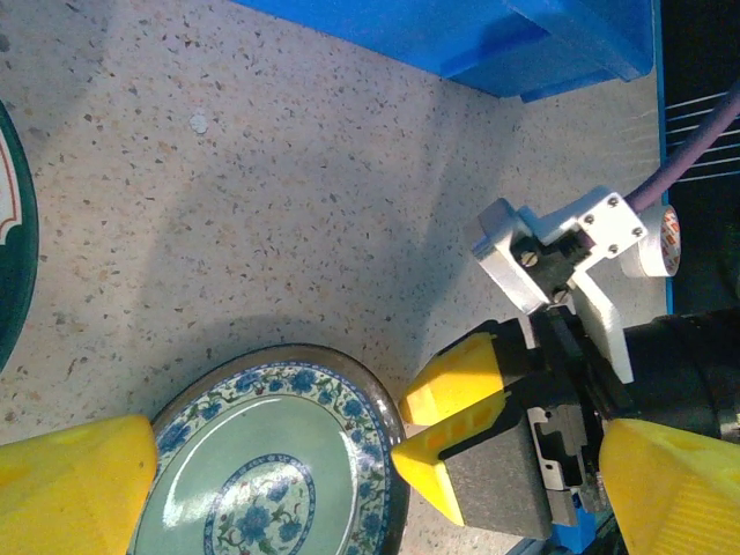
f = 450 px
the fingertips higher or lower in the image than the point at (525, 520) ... higher
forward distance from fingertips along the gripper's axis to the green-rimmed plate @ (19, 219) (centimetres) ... 5
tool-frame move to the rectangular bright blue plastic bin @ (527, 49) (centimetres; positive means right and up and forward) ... [8, 7, 20]
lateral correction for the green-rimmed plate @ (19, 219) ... left
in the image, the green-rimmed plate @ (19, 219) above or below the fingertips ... above
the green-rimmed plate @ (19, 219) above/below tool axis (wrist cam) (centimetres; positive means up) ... 3
